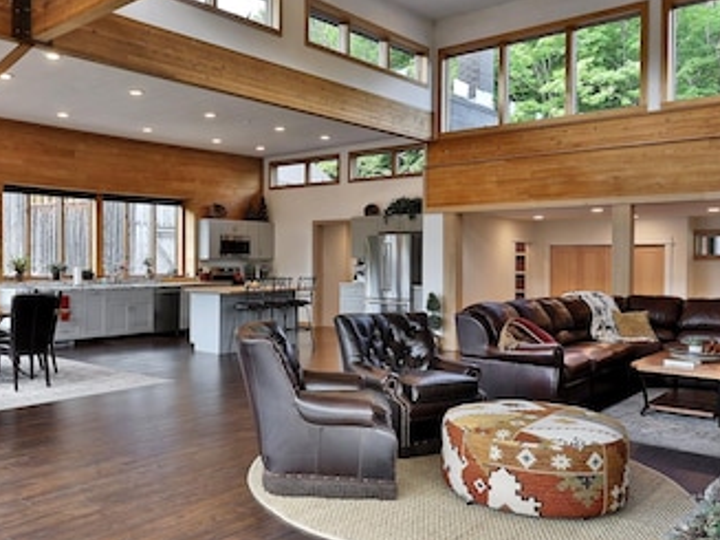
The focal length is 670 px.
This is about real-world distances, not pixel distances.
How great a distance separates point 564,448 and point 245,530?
1662 mm

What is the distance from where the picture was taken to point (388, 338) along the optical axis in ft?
18.3

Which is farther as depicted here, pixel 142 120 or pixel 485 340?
pixel 142 120

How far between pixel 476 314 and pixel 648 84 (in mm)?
4463

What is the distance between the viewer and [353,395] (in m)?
3.90

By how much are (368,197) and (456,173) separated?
2.25 metres

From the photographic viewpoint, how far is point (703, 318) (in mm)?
8102

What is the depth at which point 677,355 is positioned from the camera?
648 centimetres

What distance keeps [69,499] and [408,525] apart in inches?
73.4

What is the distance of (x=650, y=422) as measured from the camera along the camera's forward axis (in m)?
5.94

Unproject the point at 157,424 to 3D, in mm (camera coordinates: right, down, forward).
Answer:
(-1649, 1245, 5275)

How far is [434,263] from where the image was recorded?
10.8 metres

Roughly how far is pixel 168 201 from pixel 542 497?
9843 mm

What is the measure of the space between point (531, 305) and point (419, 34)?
4.86 meters

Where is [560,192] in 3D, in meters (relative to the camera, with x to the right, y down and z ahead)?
(2.67, -1.06, 9.71)

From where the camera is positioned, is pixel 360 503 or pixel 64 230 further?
pixel 64 230

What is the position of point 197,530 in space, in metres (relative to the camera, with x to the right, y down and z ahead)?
(-0.82, 1.30, 3.29)

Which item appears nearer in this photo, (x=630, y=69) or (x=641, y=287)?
(x=630, y=69)

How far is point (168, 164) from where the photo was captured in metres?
11.8

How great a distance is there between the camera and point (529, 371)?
6.10m

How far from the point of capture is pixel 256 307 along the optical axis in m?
9.42

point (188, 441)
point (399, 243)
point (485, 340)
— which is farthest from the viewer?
point (399, 243)

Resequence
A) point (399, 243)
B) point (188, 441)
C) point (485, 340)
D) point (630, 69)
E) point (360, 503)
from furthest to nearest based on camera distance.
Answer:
point (399, 243)
point (630, 69)
point (485, 340)
point (188, 441)
point (360, 503)
